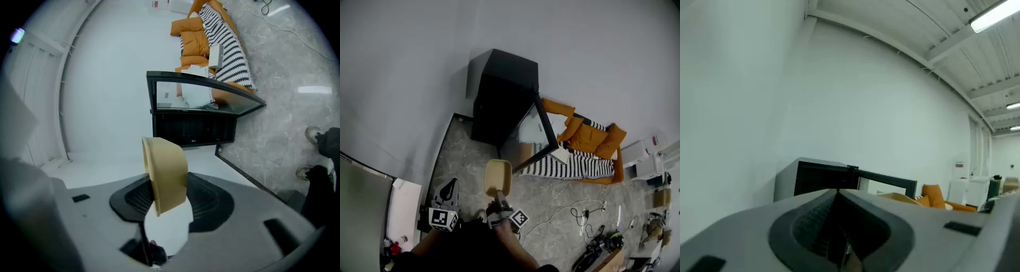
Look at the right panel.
Question: Out of the point at (868, 32) and the point at (921, 89), which is closer in?
Answer: the point at (868, 32)

Question: Which has the larger distance to the camera, the point at (768, 185) or the point at (870, 75)?
Answer: the point at (870, 75)

Question: depth from camera for the point at (785, 44)
Answer: 0.79 m

Question: Tell me the distance from the camera to the point at (892, 143).
Answer: 1.39 m

Question: What is the depth value of the point at (869, 51)?
Answer: 1.39 m

Question: How far is the point at (869, 51) to the point at (785, 44)?
Answer: 1.08 m

